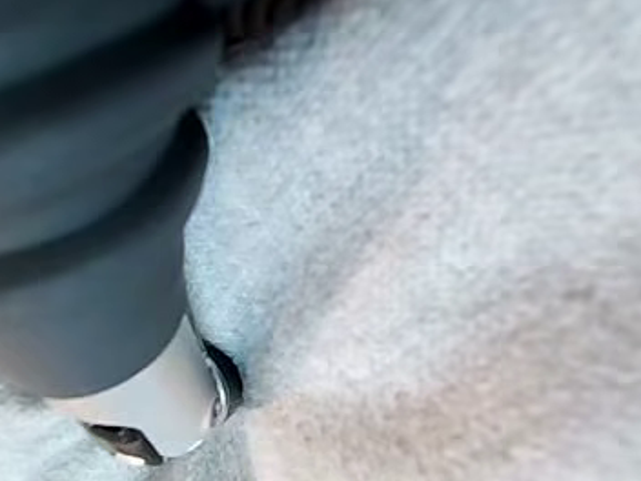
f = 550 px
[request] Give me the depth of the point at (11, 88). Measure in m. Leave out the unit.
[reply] 0.074
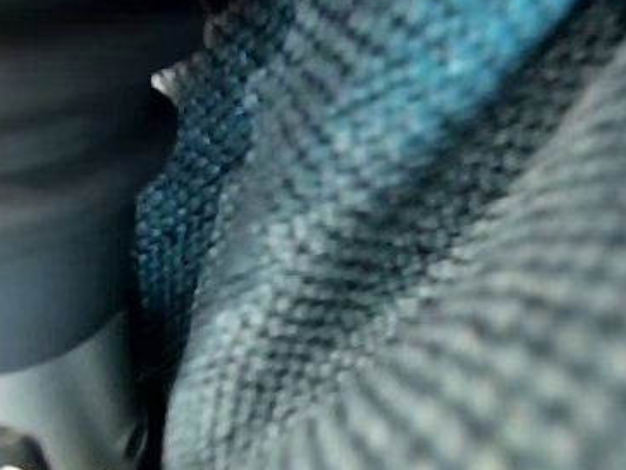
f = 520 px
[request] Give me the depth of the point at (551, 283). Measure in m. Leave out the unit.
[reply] 0.050
